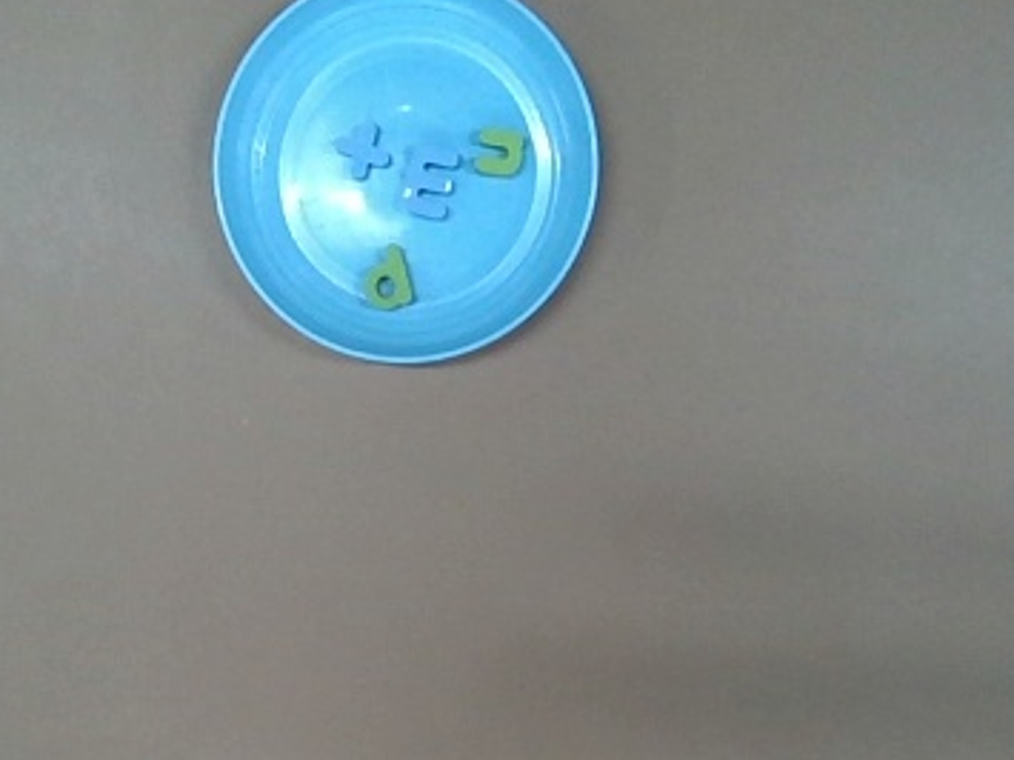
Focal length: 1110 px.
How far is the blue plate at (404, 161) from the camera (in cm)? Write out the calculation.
Real size: about 19.9 cm
Edge pixels: (215, 164), (598, 164)
Apparent size = 598 - 215 = 383 px
Distance from the camera = focal length * real size / apparent size = 1110 * 19.9 / 383 = 57.7 cm
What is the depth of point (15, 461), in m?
0.629
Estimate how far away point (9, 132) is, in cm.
59.8
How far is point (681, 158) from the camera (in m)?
0.590
